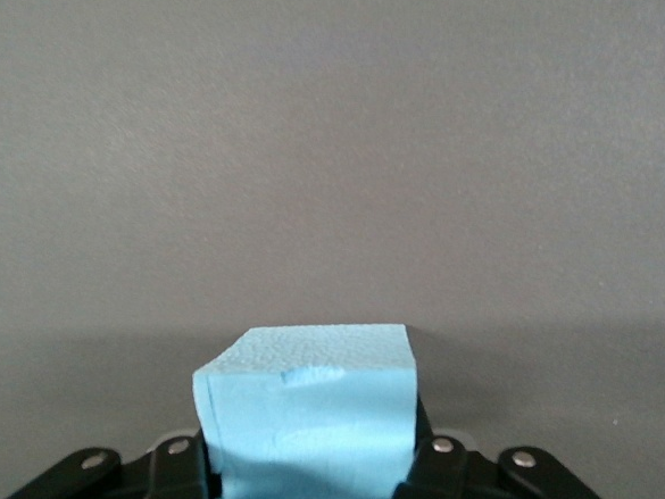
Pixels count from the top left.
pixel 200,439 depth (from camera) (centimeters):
12.4
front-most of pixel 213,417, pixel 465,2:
pixel 213,417
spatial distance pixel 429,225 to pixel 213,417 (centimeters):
10.1
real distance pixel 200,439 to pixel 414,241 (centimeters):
10.0
